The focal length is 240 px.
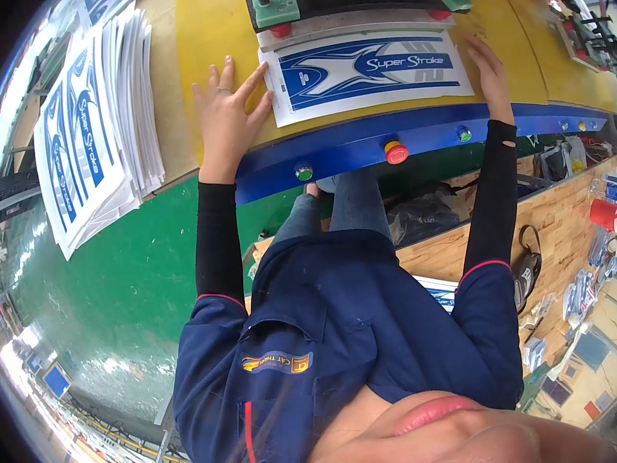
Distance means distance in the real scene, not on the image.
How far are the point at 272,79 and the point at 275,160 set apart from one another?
0.131m

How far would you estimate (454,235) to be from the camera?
0.636 m

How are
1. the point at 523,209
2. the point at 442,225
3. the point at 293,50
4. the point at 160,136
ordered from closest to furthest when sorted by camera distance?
the point at 293,50 → the point at 160,136 → the point at 523,209 → the point at 442,225

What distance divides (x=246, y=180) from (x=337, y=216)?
1.035 feet

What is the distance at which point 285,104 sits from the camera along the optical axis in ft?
0.968

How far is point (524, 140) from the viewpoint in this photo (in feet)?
3.702

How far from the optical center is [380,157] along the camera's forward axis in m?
0.384

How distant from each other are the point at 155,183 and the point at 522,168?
1.809 metres

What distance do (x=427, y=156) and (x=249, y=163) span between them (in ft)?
4.572

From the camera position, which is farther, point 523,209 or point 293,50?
point 523,209

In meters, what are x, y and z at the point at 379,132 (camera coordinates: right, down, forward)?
(0.107, -0.156, 0.335)

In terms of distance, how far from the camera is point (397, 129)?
33.3cm

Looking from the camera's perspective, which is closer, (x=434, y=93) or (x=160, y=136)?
(x=434, y=93)

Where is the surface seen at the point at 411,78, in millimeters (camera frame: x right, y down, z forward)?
(146, -231, 275)

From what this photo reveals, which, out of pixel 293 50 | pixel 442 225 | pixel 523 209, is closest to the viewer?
pixel 293 50

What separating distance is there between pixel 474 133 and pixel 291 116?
0.339 metres

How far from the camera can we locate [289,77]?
28.4 cm

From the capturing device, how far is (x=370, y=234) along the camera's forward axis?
0.582 metres

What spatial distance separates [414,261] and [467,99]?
19.48 inches

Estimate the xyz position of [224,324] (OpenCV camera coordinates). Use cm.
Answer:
(-10.7, 11.4, 26.6)

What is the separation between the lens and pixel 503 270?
244 millimetres

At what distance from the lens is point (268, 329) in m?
0.261
